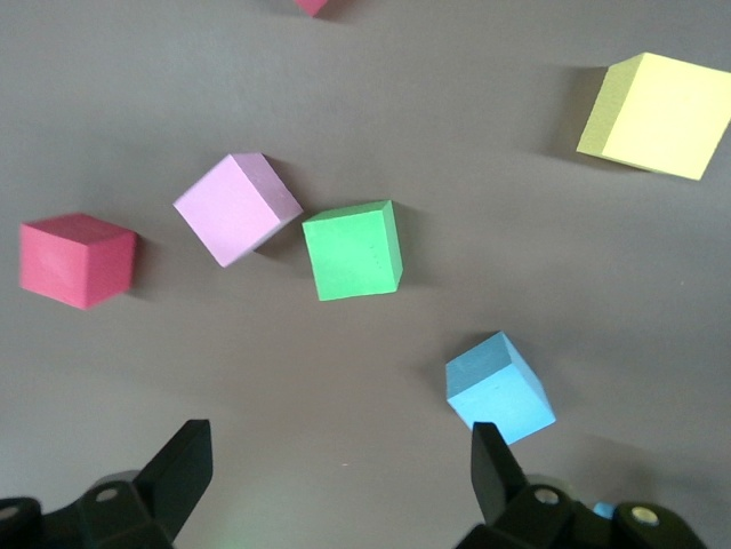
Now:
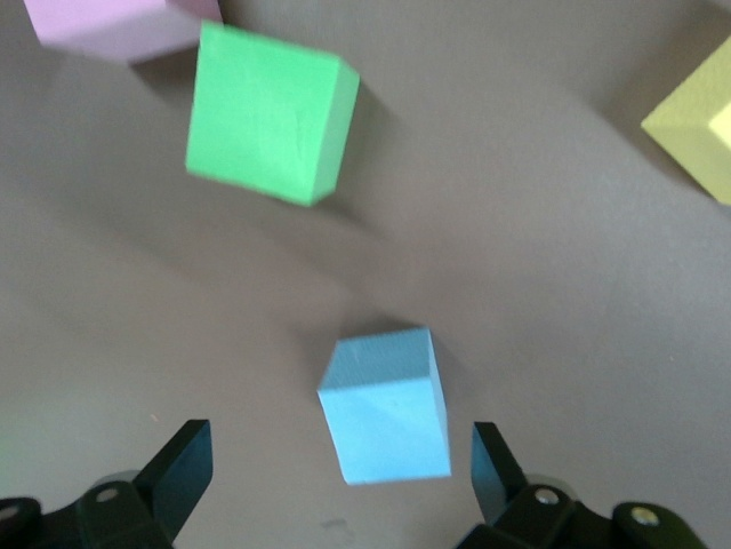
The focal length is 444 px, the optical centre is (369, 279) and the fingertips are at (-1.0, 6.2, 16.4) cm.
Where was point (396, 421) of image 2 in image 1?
[505, 399]
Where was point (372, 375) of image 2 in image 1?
[477, 376]
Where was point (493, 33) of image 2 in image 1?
[458, 140]
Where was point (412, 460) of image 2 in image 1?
[527, 421]
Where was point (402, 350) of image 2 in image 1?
[489, 352]
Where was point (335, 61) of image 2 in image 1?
[379, 208]
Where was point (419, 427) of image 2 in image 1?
[521, 397]
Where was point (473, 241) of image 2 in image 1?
[505, 263]
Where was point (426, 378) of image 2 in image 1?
[511, 364]
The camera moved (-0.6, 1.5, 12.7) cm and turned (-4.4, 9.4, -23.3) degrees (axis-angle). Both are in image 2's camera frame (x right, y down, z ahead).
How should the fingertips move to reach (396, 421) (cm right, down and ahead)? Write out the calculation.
Match in image 1: (505, 399)
Lens distortion: small
Corrected for the turn = (505, 399) rotated by (4.4, -9.4, 23.3) degrees = (380, 389)
Disparity in y = 389 − 421 = -32 px
Pixels from centre = 389 − 279 = 110 px
Depth = (focal length × move down − pixels from centre × move ahead) ÷ disparity = (444 × 1.5 − 110 × 12.7) ÷ (-32) = (666 − 1397) ÷ (-32) = -731 ÷ (-32) = 22.8 cm
Right of the camera = (x − centre x) × depth ÷ focal length = (396 − 369) × 22.8 ÷ 444 = 1.4 cm
Down from the camera = (y − centre y) × depth ÷ focal length = (421 − 279) × 22.8 ÷ 444 = 7.3 cm
Offset = (right, down, depth) − fingertips = (1.4, 7.3, 22.8) − (-1.0, 6.2, 16.4) = (2.4, 1.1, 6.4) cm
Between the fingers? no
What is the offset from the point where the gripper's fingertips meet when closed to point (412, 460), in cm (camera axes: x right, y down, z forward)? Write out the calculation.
Match in image 1: (527, 421)
Lens distortion: small
Corrected for the turn = (527, 421) rotated by (4.4, -9.4, 23.3) degrees = (390, 415)
Disparity in y = 415 − 460 = -45 px
Pixels from centre = 415 − 279 = 136 px
Depth = (focal length × move down − pixels from centre × move ahead) ÷ disparity = (444 × 1.5 − 136 × 12.7) ÷ (-45) = (666 − 1727.2) ÷ (-45) = -1061.2 ÷ (-45) = 23.6 cm
Right of the camera = (x − centre x) × depth ÷ focal length = (412 − 369) × 23.6 ÷ 444 = 2.3 cm
Down from the camera = (y − centre y) × depth ÷ focal length = (460 − 279) × 23.6 ÷ 444 = 9.6 cm
Offset = (right, down, depth) − fingertips = (2.3, 9.6, 23.6) − (-1.0, 6.2, 16.4) = (3.3, 3.4, 7.2) cm
Between the fingers? no
